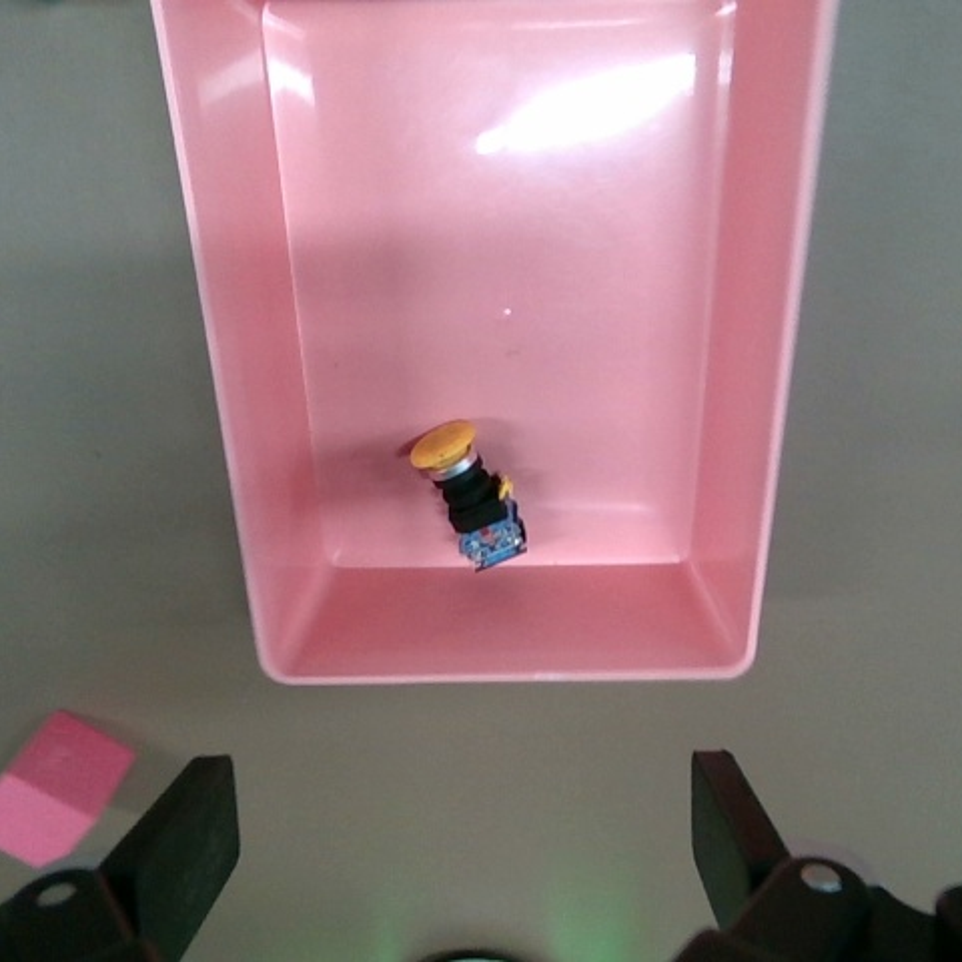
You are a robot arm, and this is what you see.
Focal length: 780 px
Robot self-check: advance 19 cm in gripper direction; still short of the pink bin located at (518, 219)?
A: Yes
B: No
A
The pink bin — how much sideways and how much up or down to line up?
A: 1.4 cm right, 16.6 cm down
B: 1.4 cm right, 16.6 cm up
B
